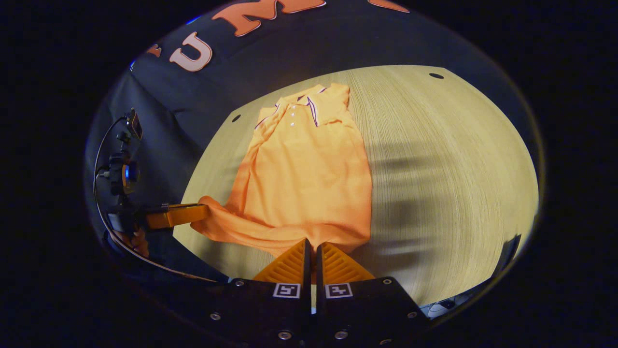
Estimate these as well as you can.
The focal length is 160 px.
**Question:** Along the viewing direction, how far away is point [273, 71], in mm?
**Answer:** 452 millimeters

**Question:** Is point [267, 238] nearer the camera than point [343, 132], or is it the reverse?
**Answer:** point [267, 238]

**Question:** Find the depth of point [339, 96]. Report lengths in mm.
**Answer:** 327 millimeters

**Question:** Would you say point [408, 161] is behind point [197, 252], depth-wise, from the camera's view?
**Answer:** no

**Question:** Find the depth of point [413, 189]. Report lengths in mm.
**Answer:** 176 millimeters

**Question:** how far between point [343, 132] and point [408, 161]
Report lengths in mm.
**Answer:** 126 millimeters

